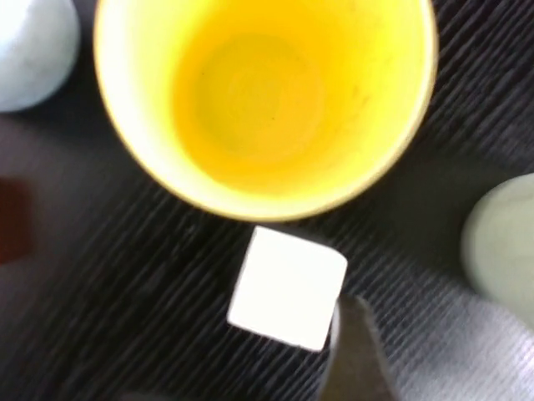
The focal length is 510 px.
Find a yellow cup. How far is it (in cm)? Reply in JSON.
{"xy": [265, 109], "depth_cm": 19.9}
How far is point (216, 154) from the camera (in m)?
0.190
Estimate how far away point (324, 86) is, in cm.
19.7
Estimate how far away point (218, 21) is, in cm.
17.4
